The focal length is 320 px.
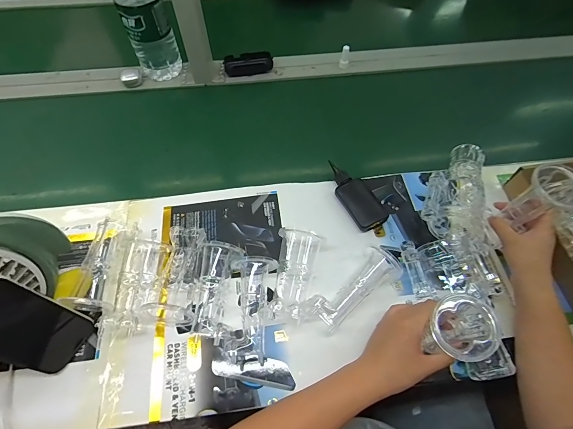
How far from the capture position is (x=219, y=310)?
1.505 feet

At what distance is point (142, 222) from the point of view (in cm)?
53.4

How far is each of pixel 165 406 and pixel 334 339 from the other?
0.764 ft

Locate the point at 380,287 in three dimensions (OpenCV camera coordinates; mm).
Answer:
(141, 111, 483)

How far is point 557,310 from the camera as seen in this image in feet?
1.318

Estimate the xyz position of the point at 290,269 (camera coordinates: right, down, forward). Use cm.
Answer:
(0.5, 8.0, 46.4)

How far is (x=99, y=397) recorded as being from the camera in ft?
1.341

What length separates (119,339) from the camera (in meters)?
0.442

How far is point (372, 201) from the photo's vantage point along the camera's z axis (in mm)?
542

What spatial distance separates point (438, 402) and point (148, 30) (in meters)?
0.866

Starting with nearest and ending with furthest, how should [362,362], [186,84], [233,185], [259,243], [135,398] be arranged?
1. [362,362]
2. [135,398]
3. [259,243]
4. [186,84]
5. [233,185]

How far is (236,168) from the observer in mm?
1058

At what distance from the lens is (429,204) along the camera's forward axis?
0.517 meters

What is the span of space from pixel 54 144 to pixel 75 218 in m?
0.902

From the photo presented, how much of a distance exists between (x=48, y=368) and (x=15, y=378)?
4.2 cm

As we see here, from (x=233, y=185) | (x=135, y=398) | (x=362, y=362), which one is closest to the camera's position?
(x=362, y=362)

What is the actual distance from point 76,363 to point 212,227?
26.0 centimetres

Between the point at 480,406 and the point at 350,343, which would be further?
the point at 480,406

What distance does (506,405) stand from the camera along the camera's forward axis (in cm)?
52.7

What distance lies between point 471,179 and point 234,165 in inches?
28.58

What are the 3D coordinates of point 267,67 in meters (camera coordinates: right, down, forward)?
(-0.044, -0.345, 0.748)

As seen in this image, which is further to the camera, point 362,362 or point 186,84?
point 186,84

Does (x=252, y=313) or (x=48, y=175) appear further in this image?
(x=48, y=175)
